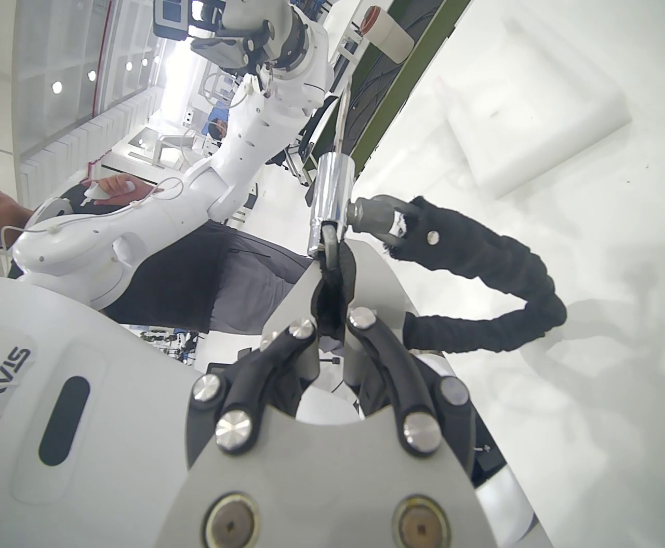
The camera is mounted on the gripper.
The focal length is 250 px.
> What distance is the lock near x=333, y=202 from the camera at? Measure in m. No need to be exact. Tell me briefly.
The camera is separated from the lock near x=333, y=202 by 0.12 metres.
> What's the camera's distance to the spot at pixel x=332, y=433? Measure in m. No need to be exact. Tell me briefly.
The z-distance from the camera to the spot at pixel x=332, y=433 is 0.06 metres.
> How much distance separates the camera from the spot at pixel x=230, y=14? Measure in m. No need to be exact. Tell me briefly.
The spot at pixel x=230, y=14 has a depth from the camera of 0.20 metres.
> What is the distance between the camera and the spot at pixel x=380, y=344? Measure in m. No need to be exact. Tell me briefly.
Seen from the camera, the spot at pixel x=380, y=344 lies at a depth of 0.07 metres.
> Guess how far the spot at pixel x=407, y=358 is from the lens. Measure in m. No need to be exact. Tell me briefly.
Relative to the camera, the spot at pixel x=407, y=358 sits at a depth of 0.07 metres.
